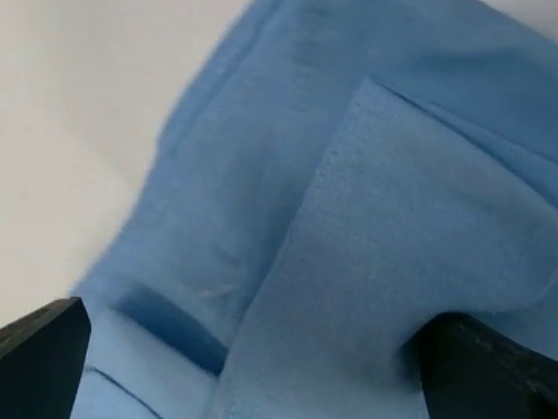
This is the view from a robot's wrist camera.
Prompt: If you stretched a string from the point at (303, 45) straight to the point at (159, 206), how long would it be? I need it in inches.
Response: 2 in

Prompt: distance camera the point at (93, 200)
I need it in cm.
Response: 19 cm

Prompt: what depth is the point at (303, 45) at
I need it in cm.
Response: 14 cm

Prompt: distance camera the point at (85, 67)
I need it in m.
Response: 0.17 m

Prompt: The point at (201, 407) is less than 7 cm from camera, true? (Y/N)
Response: N

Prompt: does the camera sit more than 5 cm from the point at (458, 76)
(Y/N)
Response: Y

